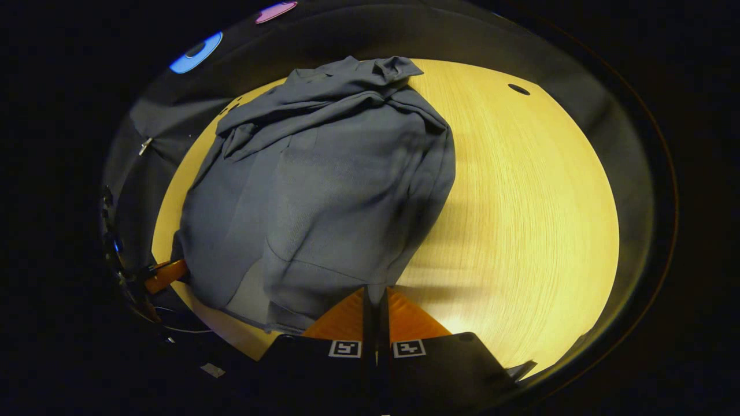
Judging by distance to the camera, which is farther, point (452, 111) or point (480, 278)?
point (452, 111)

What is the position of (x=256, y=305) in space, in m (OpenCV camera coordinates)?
(-0.125, 0.114, 0.148)

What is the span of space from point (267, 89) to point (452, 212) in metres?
0.66

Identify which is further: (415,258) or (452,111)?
(452,111)

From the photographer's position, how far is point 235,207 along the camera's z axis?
204 millimetres

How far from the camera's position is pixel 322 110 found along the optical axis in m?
0.22

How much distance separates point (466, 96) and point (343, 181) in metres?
0.27

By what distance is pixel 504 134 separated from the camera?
180mm

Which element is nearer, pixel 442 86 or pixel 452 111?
pixel 452 111

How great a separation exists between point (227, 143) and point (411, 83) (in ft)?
1.21

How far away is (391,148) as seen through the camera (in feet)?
0.61

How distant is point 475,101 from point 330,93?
0.740 feet

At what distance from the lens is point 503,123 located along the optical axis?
186 mm

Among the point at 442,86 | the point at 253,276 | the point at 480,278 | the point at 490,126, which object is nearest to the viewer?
the point at 480,278

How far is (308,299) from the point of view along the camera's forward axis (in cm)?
13.8

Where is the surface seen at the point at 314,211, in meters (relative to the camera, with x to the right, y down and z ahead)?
(-0.048, -0.001, 0.152)

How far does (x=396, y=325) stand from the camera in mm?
84

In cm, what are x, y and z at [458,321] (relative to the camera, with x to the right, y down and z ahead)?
(7.3, 10.4, 11.9)

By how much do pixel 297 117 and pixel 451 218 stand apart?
0.931 feet

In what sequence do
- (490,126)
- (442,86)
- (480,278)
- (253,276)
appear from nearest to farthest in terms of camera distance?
(480,278)
(253,276)
(490,126)
(442,86)

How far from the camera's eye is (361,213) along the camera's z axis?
0.16 meters

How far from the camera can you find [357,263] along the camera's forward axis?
14.4 centimetres

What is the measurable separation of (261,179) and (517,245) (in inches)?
12.14
